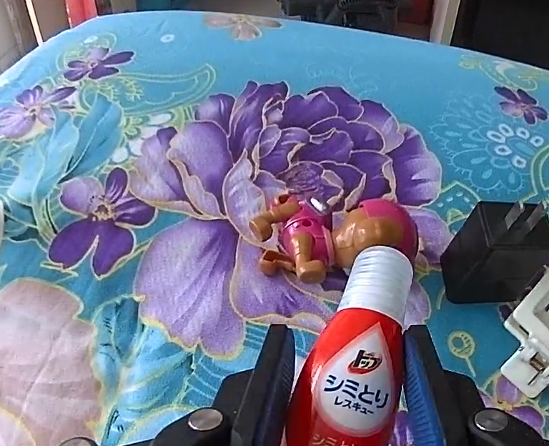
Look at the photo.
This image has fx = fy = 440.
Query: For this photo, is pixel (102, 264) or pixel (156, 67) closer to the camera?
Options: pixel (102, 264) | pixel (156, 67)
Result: pixel (102, 264)
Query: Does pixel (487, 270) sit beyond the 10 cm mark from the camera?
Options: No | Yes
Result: Yes
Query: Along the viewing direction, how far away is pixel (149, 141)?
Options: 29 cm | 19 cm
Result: 29 cm
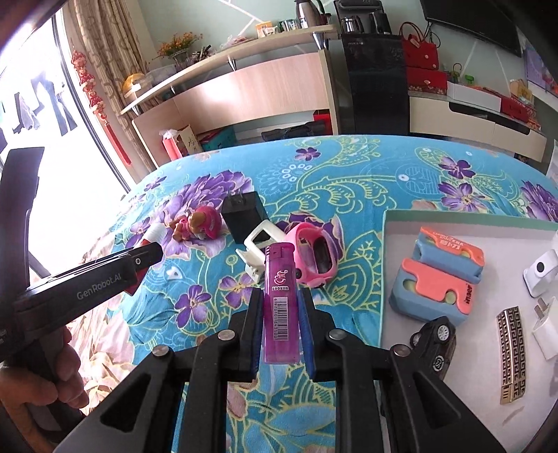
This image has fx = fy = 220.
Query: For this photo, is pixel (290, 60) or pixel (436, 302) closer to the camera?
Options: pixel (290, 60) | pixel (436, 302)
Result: pixel (436, 302)
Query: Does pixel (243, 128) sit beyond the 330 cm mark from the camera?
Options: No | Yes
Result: No
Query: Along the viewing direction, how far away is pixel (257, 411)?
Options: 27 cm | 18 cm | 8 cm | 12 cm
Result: 12 cm
